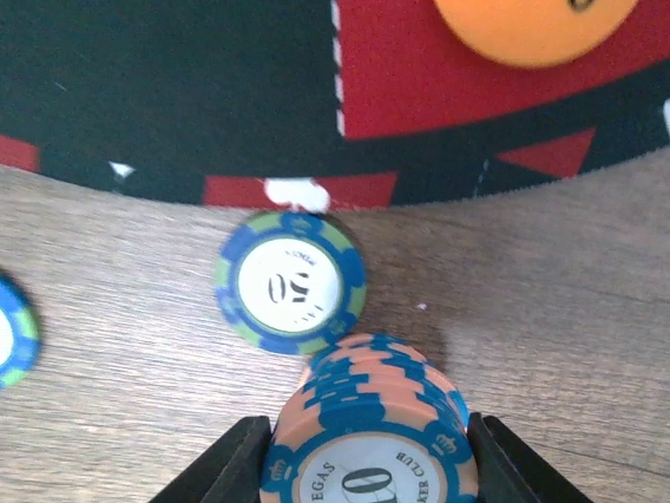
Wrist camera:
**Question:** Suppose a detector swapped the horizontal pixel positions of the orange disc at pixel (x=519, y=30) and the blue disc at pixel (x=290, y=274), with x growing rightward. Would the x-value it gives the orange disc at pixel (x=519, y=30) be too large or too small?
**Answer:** Too small

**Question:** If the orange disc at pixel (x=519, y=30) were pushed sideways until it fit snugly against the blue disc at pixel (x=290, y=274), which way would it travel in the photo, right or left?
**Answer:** Left

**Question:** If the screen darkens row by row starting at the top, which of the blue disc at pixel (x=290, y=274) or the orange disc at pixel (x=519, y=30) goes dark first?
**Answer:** The orange disc

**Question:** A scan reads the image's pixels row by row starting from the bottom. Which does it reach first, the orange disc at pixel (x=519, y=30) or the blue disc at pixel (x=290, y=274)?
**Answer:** The blue disc

